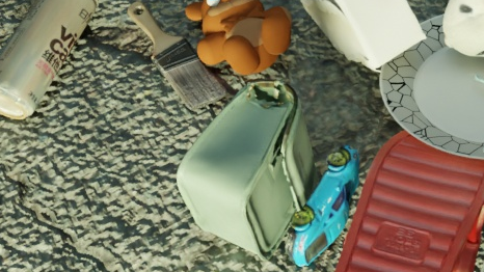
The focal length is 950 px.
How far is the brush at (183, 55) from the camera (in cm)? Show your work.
Opposite edges: (131, 4), (212, 103)
Physical size across the line of sight ≈ 12.1 cm
Apparent size = √((212 - 131)² + (103 - 4)²) = 128 px
Depth = focal length · physical size / apparent size = 950 · 12.1 / 128 = 89.8 cm
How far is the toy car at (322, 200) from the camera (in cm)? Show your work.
Opposite edges: (356, 151), (296, 264)
Physical size across the line of sight ≈ 10.4 cm
Apparent size = √((356 - 296)² + (264 - 151)²) = 128 px
Depth = focal length · physical size / apparent size = 950 · 10.4 / 128 = 77.2 cm
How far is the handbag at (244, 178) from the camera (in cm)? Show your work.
Opposite edges: (293, 90), (203, 229)
Physical size across the line of sight ≈ 13.1 cm
Apparent size = √((293 - 203)² + (229 - 90)²) = 166 px
Depth = focal length · physical size / apparent size = 950 · 13.1 / 166 = 75.0 cm
